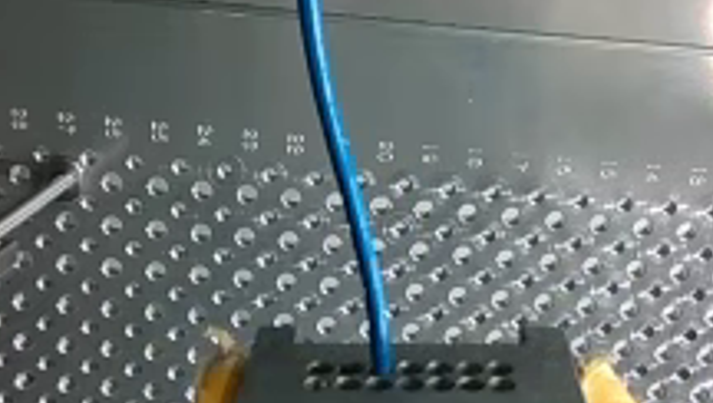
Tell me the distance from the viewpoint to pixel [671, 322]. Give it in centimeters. 46 centimeters
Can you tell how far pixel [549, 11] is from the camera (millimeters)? 423 millimeters
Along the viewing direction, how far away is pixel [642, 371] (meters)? 0.47 meters
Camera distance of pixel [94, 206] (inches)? 18 inches
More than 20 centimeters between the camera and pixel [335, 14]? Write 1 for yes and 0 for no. 1
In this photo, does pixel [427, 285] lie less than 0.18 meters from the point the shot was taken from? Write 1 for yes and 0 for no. 0
